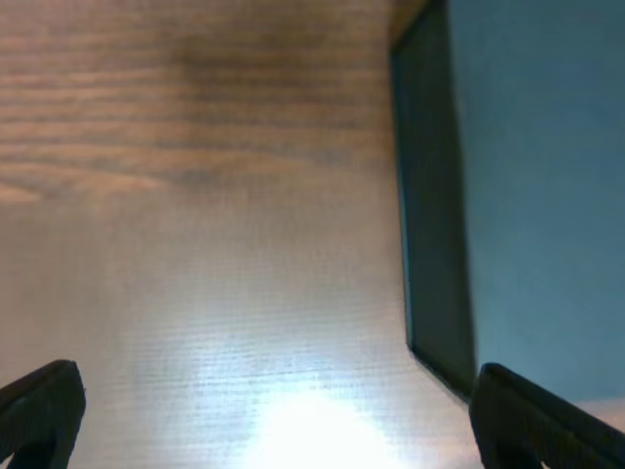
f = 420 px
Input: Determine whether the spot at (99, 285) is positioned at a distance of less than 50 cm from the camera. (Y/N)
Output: Y
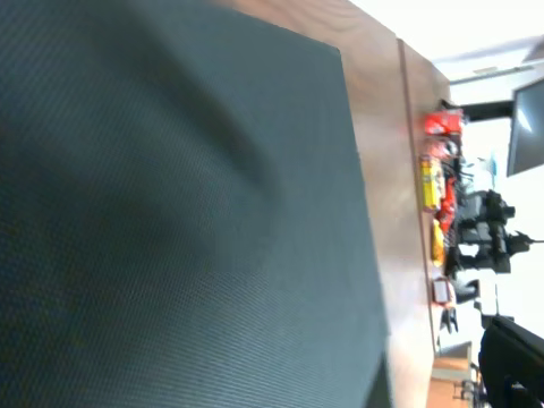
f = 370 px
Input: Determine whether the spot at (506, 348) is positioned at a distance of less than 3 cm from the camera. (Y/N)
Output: N
